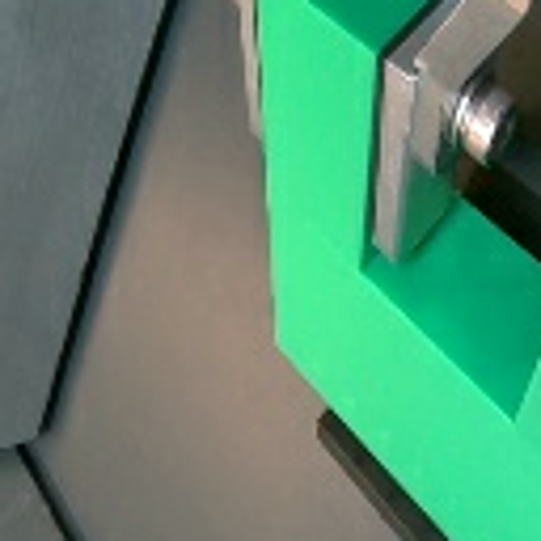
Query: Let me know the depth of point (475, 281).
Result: Estimated at 0.140 m.
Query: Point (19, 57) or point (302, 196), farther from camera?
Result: It's point (19, 57).
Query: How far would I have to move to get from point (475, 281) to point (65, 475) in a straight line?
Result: Somewhere around 0.260 m.
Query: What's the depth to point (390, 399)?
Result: Roughly 0.156 m from the viewpoint.
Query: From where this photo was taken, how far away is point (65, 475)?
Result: It's roughly 0.339 m from the lens.
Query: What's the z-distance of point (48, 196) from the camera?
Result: Estimated at 0.305 m.
